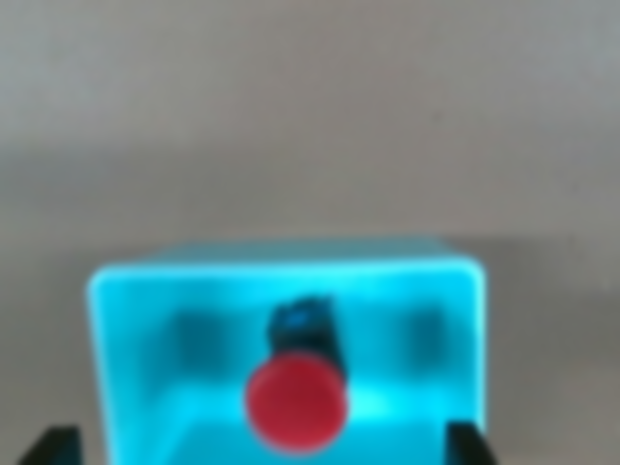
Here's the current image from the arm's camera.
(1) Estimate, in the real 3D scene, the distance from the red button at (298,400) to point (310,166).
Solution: 10.8 centimeters
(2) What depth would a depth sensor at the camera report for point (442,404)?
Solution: 29.0 centimeters
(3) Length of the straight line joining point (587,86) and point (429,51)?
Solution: 7.0 centimeters
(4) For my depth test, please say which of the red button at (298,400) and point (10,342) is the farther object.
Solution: point (10,342)
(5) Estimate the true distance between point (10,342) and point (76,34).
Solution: 15.8 centimeters
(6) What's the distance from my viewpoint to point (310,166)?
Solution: 27.9 centimeters
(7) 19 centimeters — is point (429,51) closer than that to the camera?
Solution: no
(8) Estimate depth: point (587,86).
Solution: 26.1 centimeters
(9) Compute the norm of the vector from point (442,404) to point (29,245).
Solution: 21.3 centimeters
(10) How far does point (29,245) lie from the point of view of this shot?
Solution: 29.9 centimeters
